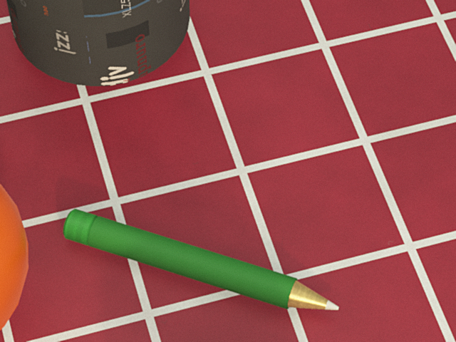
Q: So how far is the marker at pixel (192, 261) from point (92, 38), in centimeters? No need to be exact. Reply in plain English.
A: The actual distance between the marker at pixel (192, 261) and point (92, 38) is close to 10 centimeters.
Q: Find the distance between point (325, 18) and point (403, 172). Report lengths in centimeters. No need to be exact. Reply in plain English.
A: The estimated distance from point (403, 172) to point (325, 18) is 8 centimeters.
Q: Estimate how far from the lens the marker at pixel (192, 261) is. Report lengths in centimeters. No need to be exact. Reply in plain English.
A: The distance from the camera to the marker at pixel (192, 261) is 51 centimeters.
Q: How far away does point (137, 46) sit from the point where this was shot, in centimeters? No need to be exact. Reply in plain English.
A: From the look of it, point (137, 46) is 55 centimeters from the camera.
